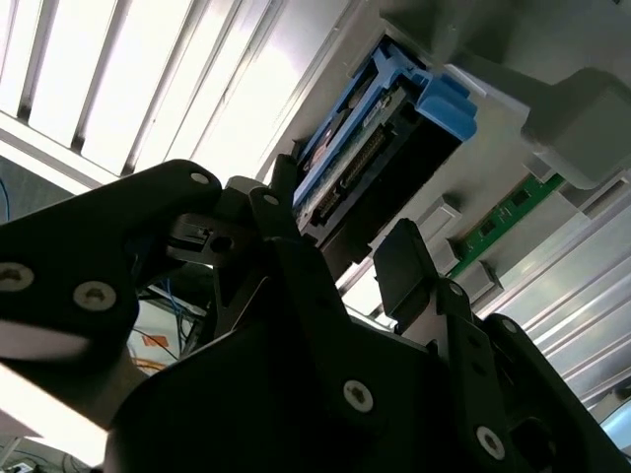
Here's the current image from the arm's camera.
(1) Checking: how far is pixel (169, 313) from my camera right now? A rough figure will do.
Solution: Maybe 1.30 meters.
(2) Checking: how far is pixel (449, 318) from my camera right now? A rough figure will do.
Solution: Maybe 0.10 meters.
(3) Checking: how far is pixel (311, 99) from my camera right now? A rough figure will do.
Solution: Maybe 0.25 meters.
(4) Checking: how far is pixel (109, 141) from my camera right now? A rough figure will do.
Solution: Maybe 0.28 meters.
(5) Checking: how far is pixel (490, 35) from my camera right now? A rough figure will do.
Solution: Maybe 0.23 meters.
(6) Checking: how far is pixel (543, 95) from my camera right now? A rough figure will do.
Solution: Maybe 0.13 meters.
